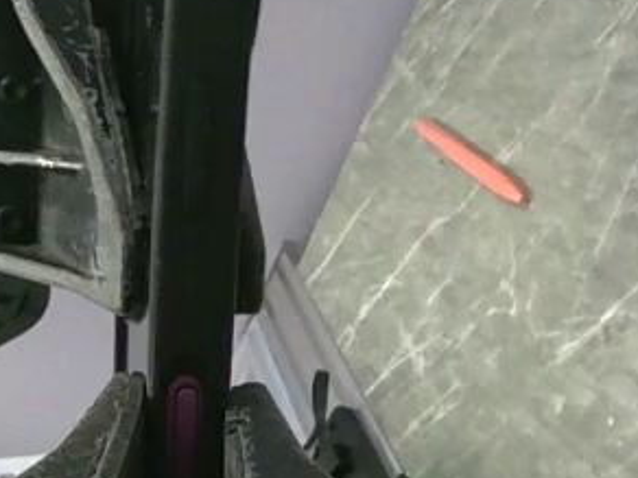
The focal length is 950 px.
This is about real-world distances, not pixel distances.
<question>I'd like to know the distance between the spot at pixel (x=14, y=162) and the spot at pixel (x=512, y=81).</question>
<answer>39.5 centimetres.</answer>
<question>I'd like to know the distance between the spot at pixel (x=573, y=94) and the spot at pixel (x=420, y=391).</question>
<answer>18.5 centimetres.</answer>
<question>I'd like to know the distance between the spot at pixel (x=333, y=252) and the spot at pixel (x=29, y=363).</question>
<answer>27.5 centimetres.</answer>
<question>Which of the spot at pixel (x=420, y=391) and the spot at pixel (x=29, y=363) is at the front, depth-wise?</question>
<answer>The spot at pixel (x=420, y=391).</answer>
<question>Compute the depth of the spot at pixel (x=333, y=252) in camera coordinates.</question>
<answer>70.4 centimetres.</answer>
